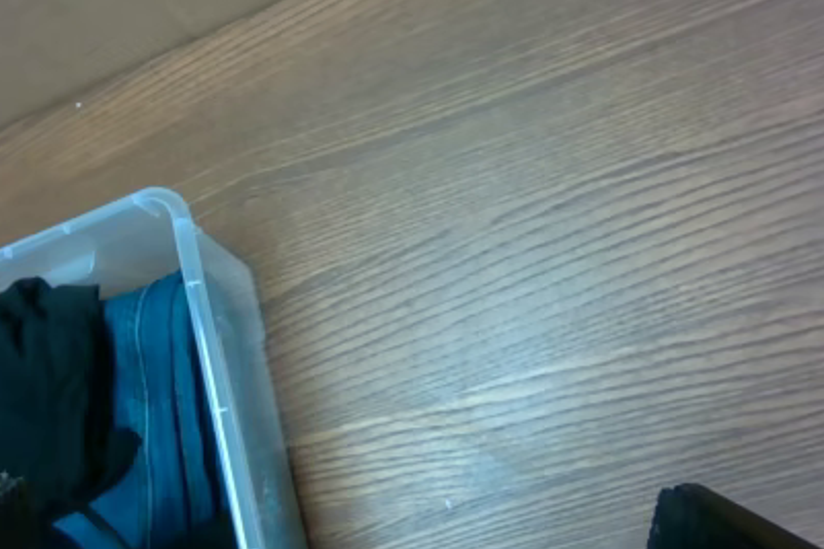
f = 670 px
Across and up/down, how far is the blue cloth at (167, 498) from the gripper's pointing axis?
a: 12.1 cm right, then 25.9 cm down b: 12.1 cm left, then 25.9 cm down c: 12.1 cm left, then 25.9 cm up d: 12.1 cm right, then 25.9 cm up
b
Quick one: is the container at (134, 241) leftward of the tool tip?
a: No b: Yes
b
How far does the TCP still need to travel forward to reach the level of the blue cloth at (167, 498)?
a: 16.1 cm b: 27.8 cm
b
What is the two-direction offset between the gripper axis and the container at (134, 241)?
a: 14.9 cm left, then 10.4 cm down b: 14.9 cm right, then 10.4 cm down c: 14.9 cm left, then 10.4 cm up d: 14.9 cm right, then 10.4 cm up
a
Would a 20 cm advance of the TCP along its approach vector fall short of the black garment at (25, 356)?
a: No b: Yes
b
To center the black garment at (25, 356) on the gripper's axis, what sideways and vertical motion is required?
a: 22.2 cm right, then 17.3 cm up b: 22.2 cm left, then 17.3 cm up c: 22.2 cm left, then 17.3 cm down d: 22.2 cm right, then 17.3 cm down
c
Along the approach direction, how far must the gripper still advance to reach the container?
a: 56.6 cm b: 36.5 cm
b
